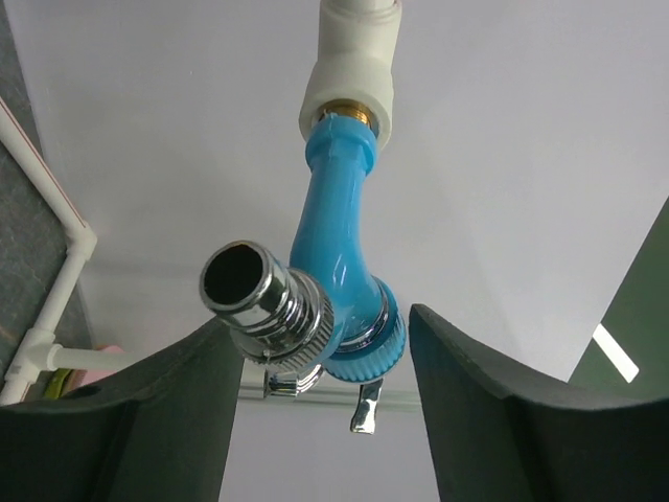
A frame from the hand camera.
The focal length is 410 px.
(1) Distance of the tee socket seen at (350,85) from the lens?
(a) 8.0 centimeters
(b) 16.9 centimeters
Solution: b
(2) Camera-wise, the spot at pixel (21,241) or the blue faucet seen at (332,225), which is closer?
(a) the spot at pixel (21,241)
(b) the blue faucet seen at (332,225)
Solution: b
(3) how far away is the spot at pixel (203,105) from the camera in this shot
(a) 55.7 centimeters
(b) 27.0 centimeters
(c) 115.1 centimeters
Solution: a
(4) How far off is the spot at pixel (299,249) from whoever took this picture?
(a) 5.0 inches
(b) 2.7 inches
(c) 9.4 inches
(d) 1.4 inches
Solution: a
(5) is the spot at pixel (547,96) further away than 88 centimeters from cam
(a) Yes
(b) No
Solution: b
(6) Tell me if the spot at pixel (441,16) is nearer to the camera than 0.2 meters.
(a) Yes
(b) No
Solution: b
